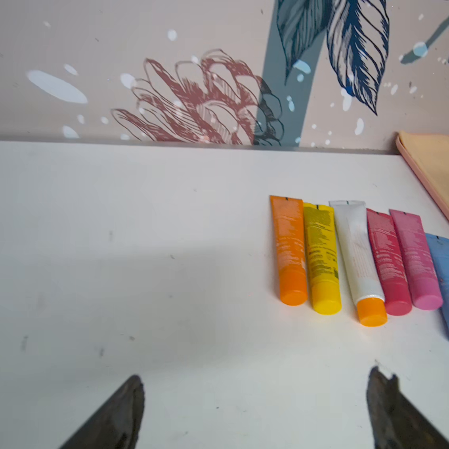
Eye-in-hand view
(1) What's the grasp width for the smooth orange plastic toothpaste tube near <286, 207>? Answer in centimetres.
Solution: about 3.3 cm
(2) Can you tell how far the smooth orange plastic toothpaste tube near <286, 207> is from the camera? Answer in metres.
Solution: about 0.359 m
